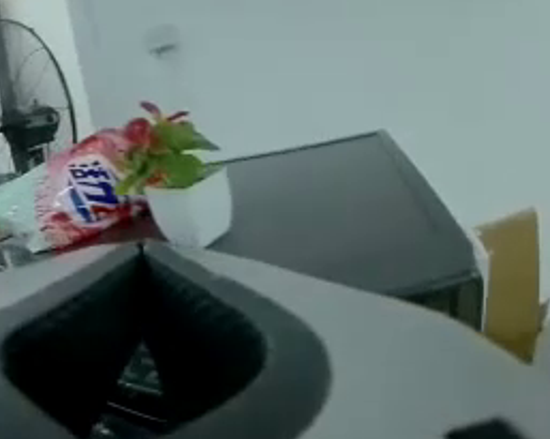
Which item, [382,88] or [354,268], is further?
[382,88]

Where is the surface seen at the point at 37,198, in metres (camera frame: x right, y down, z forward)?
(-0.309, -0.007, 0.364)

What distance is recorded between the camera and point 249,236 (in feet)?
1.144

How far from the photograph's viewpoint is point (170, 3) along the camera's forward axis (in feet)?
2.758

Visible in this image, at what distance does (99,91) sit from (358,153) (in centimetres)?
94.3

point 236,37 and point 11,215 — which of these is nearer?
point 11,215

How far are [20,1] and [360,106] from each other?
1.921 meters

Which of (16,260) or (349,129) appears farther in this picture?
(349,129)

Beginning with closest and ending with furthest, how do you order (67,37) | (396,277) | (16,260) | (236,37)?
(396,277) < (16,260) < (236,37) < (67,37)

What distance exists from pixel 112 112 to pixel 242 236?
94.4cm

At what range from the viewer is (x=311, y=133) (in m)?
0.965

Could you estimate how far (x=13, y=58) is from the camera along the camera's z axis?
132.5 cm

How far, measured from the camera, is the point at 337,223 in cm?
33.9

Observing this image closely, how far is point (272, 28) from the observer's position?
0.849 meters

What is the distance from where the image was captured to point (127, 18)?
0.876m

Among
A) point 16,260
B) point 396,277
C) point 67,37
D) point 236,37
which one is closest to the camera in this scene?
point 396,277

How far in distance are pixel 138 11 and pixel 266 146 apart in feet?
2.087

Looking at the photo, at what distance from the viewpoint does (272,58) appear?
0.886 metres

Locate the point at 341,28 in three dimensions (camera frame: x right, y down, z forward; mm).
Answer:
(216, -494, 828)

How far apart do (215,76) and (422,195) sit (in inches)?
30.80

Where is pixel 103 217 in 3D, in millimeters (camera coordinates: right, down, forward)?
(-225, 9, 410)

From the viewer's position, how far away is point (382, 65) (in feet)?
2.815

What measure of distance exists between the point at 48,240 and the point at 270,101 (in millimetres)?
751
